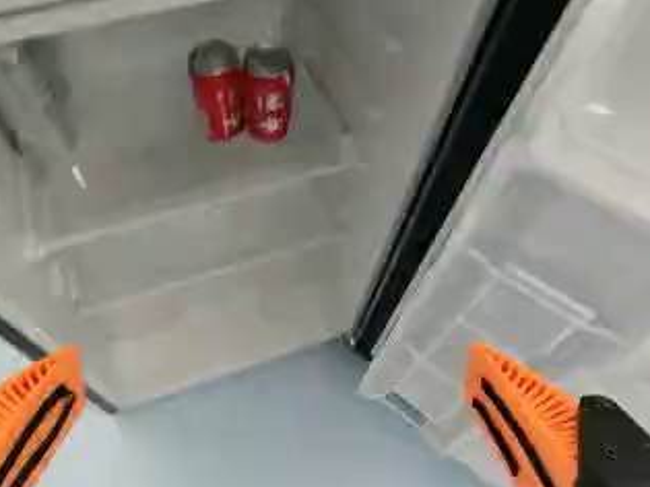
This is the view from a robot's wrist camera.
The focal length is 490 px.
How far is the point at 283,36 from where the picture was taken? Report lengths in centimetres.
Approximately 71.0 centimeters
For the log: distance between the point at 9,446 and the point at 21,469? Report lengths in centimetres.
Approximately 1.2 centimeters
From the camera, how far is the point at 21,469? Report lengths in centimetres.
Approximately 13.2 centimeters
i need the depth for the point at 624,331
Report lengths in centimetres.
Approximately 37.3 centimeters
